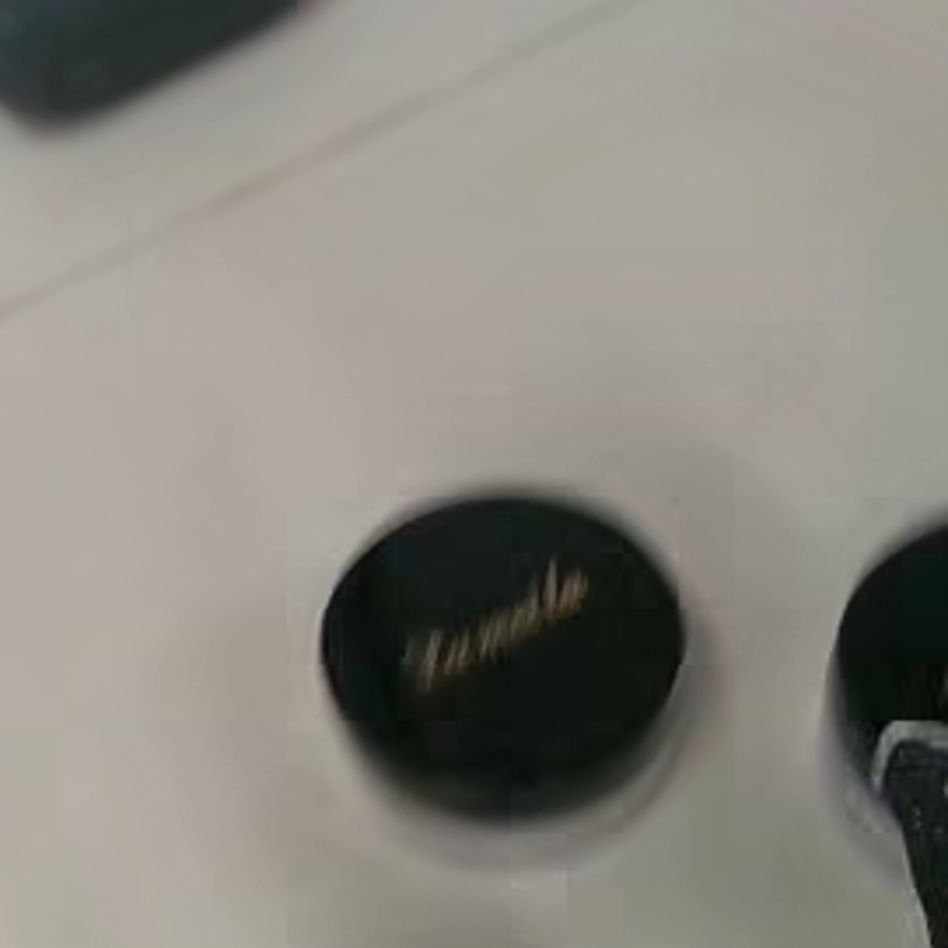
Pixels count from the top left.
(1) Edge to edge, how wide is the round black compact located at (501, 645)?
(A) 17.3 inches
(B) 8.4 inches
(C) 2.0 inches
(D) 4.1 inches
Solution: C
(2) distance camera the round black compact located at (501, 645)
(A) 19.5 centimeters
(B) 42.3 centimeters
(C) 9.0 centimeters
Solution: A
